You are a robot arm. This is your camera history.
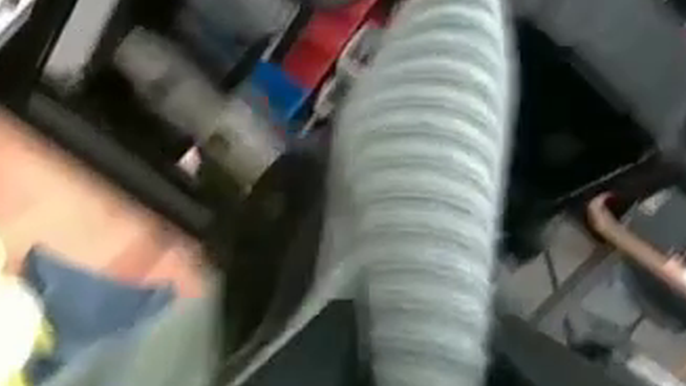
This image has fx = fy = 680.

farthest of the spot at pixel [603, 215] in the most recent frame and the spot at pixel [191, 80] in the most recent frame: the spot at pixel [603, 215] in the most recent frame
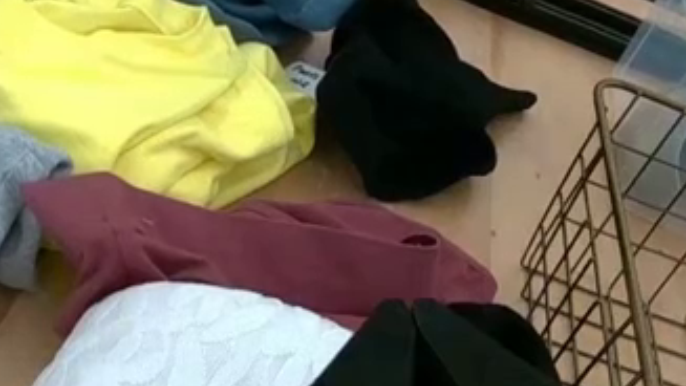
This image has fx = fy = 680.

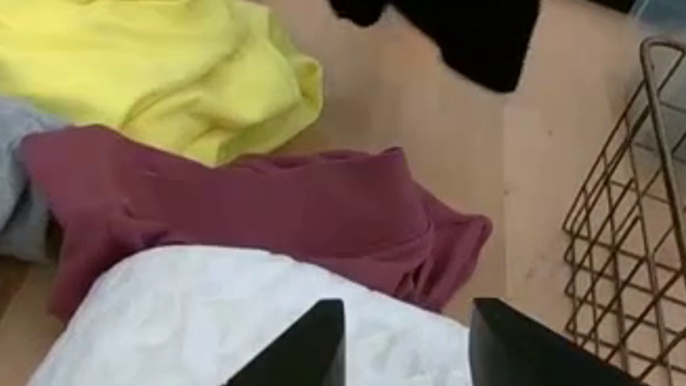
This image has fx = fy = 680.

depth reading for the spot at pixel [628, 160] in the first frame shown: 156 mm
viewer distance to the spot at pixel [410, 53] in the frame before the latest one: 431 mm
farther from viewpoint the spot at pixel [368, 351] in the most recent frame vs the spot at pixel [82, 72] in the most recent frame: the spot at pixel [82, 72] in the most recent frame
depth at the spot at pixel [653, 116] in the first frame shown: 147 mm
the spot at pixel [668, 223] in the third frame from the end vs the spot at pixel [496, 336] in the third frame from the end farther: the spot at pixel [668, 223] in the third frame from the end
